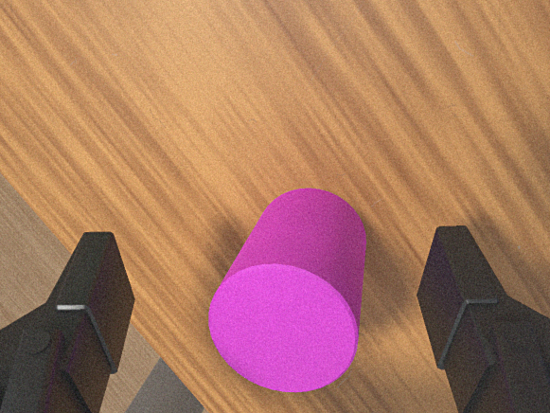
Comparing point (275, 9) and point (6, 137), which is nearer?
point (275, 9)

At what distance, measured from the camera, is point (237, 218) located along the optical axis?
150 mm

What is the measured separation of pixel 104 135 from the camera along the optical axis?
14.8cm

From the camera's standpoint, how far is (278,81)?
0.132 m

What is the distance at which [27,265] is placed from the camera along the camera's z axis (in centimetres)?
126.6

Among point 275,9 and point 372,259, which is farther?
point 372,259

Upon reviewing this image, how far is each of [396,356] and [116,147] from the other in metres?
0.109

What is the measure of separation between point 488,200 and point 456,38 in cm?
4.3

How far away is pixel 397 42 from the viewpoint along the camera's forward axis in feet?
0.401

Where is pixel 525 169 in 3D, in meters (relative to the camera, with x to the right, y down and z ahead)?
(0.065, -0.010, 0.127)

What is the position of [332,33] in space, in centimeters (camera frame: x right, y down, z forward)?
(1.5, -4.4, 12.4)

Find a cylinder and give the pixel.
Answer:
(293, 294)

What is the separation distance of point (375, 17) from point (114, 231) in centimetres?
10.3

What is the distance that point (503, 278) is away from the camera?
5.49 inches

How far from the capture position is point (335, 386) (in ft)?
0.544

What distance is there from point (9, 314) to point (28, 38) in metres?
1.419

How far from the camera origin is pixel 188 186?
0.149 metres
